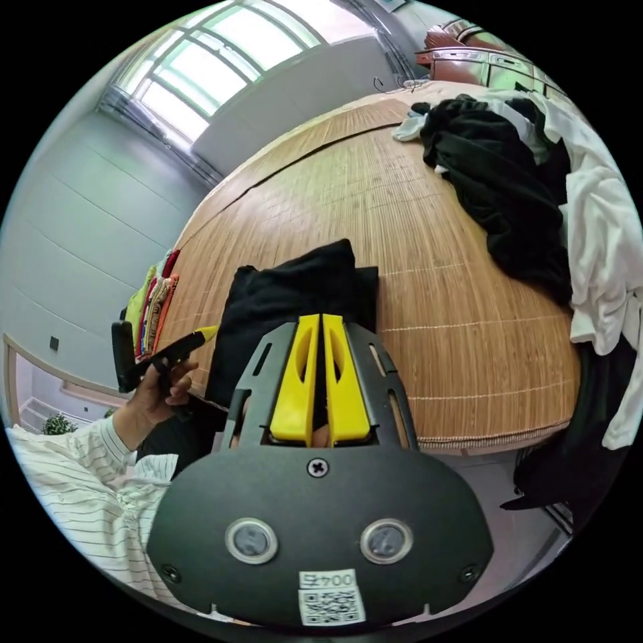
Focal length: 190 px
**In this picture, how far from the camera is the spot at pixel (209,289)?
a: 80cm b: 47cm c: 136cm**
b

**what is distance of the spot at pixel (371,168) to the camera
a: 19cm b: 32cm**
b

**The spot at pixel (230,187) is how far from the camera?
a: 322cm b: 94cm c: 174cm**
b

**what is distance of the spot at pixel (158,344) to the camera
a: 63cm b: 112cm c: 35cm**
a

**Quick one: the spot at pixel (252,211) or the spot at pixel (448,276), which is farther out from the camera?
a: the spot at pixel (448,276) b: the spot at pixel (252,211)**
b

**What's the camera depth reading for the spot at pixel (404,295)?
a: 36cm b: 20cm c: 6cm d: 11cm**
b

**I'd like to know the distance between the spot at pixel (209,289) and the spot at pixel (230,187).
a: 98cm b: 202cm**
a

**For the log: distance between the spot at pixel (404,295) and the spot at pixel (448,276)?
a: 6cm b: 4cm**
a

